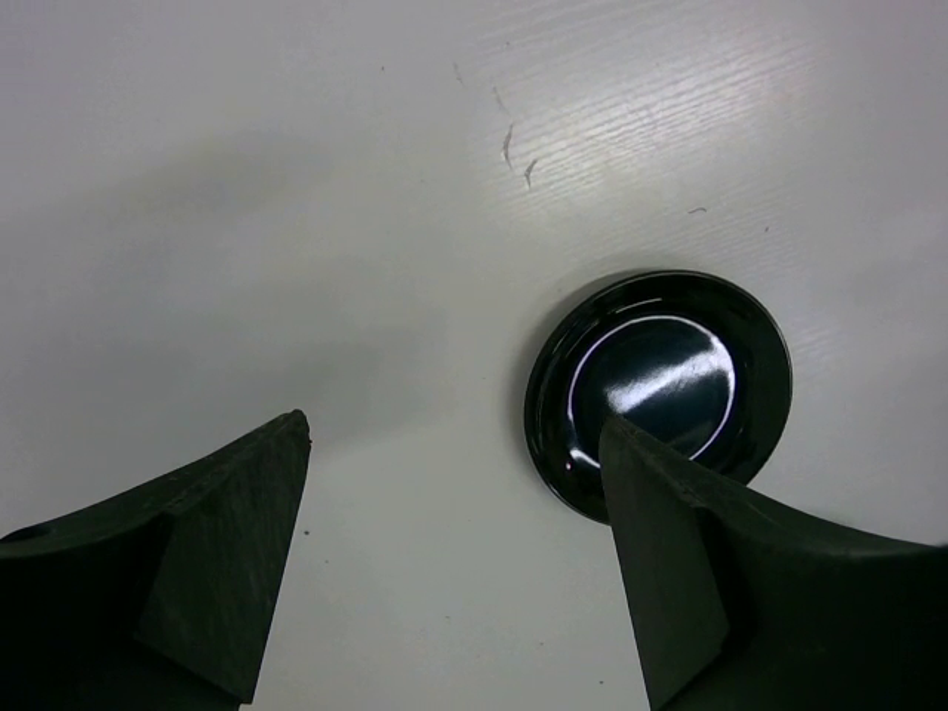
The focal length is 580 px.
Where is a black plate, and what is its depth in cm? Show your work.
Pixel: (676, 351)
Edge pixels: (525, 426), (787, 351)
Apparent span = √((787 - 525)² + (426 - 351)²) = 273 px
Actual span ≈ 14.7 cm
Distance from the camera = focal length · actual span / apparent span = 580 · 14.7 / 273 = 31.2 cm
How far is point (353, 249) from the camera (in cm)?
29.2
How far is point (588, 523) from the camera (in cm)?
35.2
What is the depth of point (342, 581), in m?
0.347
